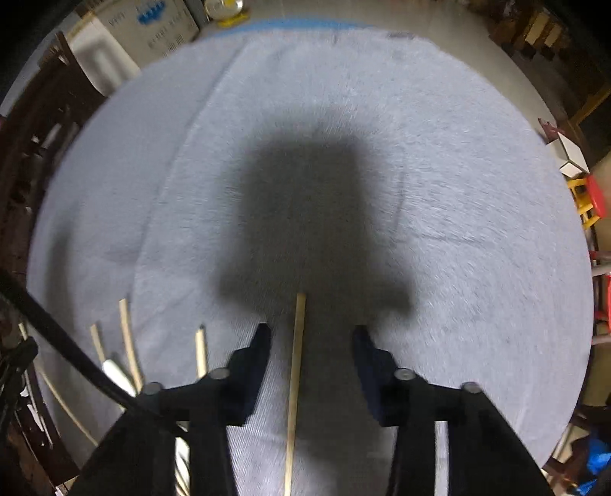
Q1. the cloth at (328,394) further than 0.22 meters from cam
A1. no

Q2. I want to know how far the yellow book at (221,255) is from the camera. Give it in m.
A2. no yellow book in this image

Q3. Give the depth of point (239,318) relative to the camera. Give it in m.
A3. 0.140

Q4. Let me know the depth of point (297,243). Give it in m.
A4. 0.142

